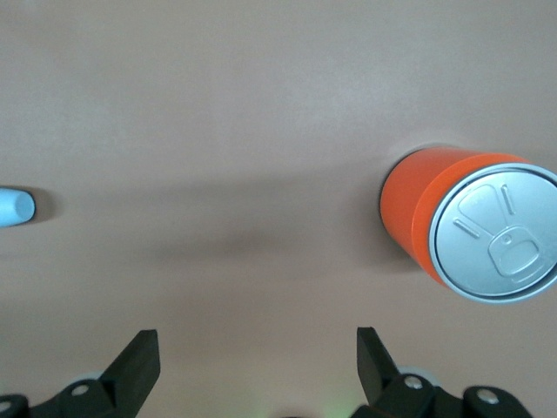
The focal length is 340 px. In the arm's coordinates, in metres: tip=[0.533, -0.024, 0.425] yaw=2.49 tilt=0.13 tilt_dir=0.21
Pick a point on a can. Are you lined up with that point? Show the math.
Can: pixel (471, 213)
Going straight down, the gripper lands at: (292, 193)
Gap right in the picture: about 0.205 m
Gap up in the picture: about 0.010 m, ignoring height (the point only appears below the landing spot because of the viewpoint)
Picture right, in the arm's axes = (cos(yaw), sin(yaw)) = (cos(2.49), sin(2.49)) = (-0.795, 0.606)
Picture up, in the arm's axes = (-sin(yaw), cos(yaw)) = (-0.606, -0.795)
Move = gap right * picture right + gap up * picture up = 0.205 * (-0.795, 0.606) + 0.010 * (-0.606, -0.795) = (-0.169, 0.116) m
Goal = tip + move = (0.533, -0.024) + (-0.169, 0.116) = (0.364, 0.092) m
Distance to move = sqrt((-0.169)^2 + 0.116^2) = 0.205 m
Lined up (within 0.02 m)? 0.205 >= 0.02, so no
